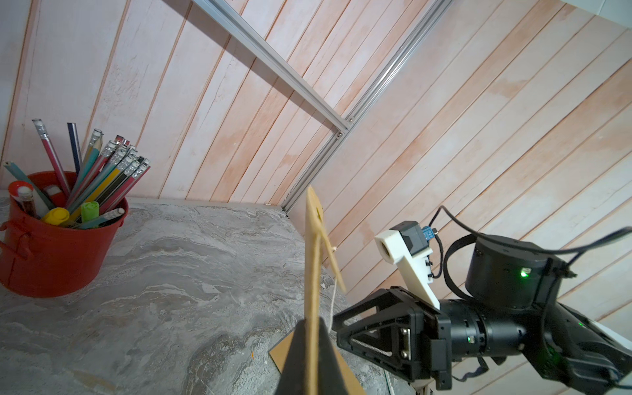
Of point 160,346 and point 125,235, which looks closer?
point 160,346

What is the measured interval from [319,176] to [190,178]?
1.522 feet

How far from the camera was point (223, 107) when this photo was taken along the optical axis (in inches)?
19.40

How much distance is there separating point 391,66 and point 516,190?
19.68 inches

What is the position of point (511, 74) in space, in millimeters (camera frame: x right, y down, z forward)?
(550, -327, 604)

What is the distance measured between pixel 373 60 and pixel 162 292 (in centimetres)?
78.3

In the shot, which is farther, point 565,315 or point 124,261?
point 124,261

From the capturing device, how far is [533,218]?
22.68 inches

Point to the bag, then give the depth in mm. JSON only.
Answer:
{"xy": [311, 256], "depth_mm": 94}

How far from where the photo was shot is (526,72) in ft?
1.934

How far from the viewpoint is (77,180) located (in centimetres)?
26.3

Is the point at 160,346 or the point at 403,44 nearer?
the point at 160,346

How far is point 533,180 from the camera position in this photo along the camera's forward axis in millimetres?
579

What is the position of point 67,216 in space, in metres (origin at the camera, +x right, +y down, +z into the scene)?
(-0.251, 0.014, 0.229)

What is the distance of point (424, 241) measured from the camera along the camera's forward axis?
0.227 m

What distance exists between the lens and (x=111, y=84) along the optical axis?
1.138ft

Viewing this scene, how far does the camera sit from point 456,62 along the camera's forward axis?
66.5 cm

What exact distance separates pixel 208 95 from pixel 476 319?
54.3cm
